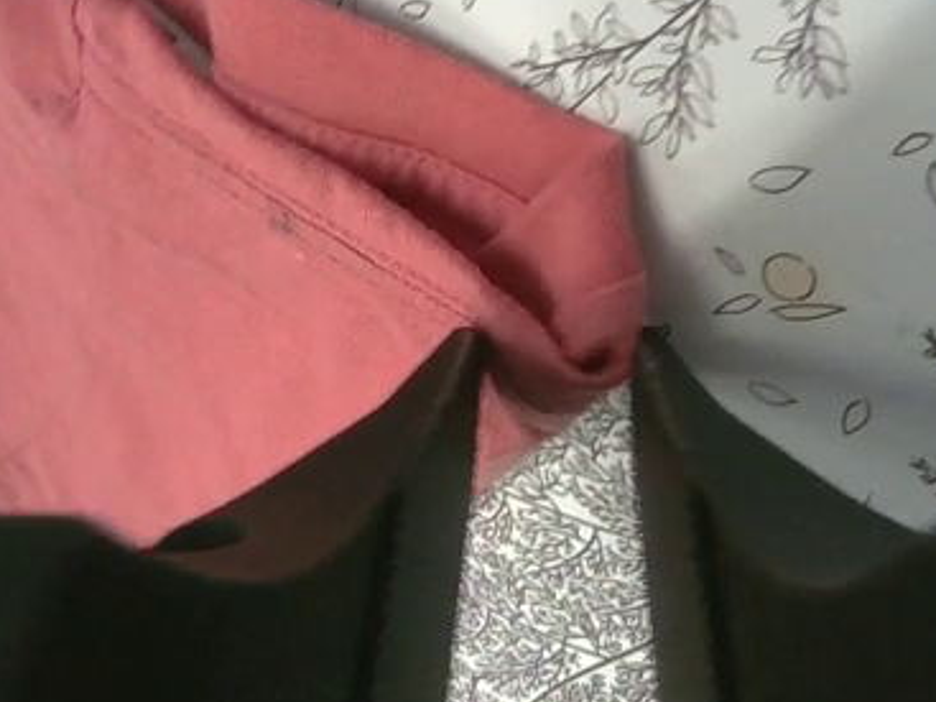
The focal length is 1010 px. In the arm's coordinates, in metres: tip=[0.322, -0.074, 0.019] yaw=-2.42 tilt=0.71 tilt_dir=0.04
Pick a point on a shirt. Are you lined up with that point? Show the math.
Shirt: at (3, 162)
Going straight down, the gripper lands at: (552, 349)
Error right in the picture ~ -0.144 m
Error up in the picture ~ -0.001 m
Picture right, in the arm's axes = (cos(yaw), sin(yaw)) = (cos(-2.42), sin(-2.42)) = (-0.751, -0.661)
Picture up, in the arm's axes = (-sin(yaw), cos(yaw)) = (0.661, -0.751)
Move = error right * picture right + error up * picture up = -0.144 * (-0.751, -0.661) + (-0.001) * (0.661, -0.751) = (0.107, 0.096) m
Goal = tip + move = (0.322, -0.074) + (0.107, 0.096) = (0.429, 0.022) m
Length of the move = sqrt(0.107**2 + 0.096**2) = 0.144 m
Lined up (within 0.02 m)? 0.144 >= 0.02, so no
